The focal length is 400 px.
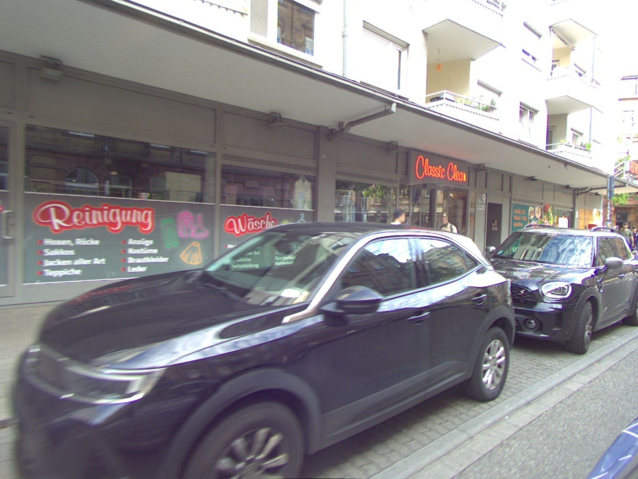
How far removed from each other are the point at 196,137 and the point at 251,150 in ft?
3.55

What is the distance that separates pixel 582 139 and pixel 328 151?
51.1 feet

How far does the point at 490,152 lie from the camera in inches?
462

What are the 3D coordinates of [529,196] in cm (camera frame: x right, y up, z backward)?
(832, 164, -1562)

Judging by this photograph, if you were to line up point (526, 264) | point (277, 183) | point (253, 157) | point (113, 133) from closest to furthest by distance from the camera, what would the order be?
1. point (526, 264)
2. point (113, 133)
3. point (253, 157)
4. point (277, 183)

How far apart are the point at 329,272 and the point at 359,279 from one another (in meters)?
0.85

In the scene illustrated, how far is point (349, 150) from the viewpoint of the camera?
9384 millimetres

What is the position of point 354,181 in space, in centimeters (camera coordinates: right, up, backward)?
(87, 138, -983)

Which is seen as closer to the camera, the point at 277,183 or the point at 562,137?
the point at 277,183

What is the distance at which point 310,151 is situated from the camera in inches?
341

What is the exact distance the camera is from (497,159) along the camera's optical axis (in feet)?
41.6

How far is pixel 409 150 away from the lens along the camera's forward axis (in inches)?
426

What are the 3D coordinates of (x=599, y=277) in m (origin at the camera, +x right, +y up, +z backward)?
(3.64, -0.47, -5.16)

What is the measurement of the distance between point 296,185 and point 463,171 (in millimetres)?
6273

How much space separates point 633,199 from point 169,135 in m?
50.4

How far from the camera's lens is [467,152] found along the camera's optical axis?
11.7 meters

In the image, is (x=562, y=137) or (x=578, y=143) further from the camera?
(x=562, y=137)

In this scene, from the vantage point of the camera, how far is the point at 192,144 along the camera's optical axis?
6956 millimetres

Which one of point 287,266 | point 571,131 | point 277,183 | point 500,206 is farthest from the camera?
point 571,131

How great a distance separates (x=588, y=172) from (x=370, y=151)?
1070 centimetres

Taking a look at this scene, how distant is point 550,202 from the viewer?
666 inches

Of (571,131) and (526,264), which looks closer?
(526,264)

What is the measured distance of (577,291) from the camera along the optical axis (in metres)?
4.92
